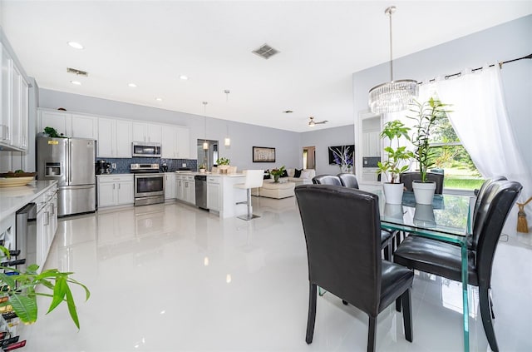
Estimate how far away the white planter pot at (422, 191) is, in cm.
196.0
